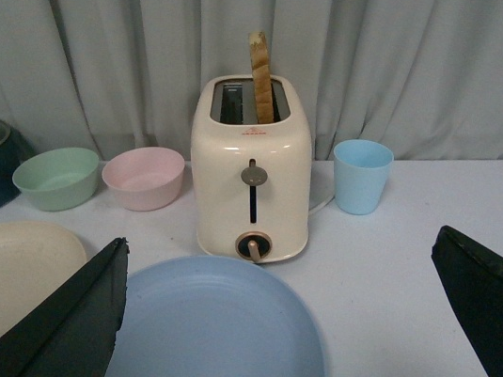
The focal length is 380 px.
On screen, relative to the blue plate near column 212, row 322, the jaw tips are higher.
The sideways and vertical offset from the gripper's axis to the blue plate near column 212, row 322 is 31 mm to the left and 254 mm down.
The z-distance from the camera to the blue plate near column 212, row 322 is 366 mm.
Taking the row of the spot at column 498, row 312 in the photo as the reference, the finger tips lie above it.
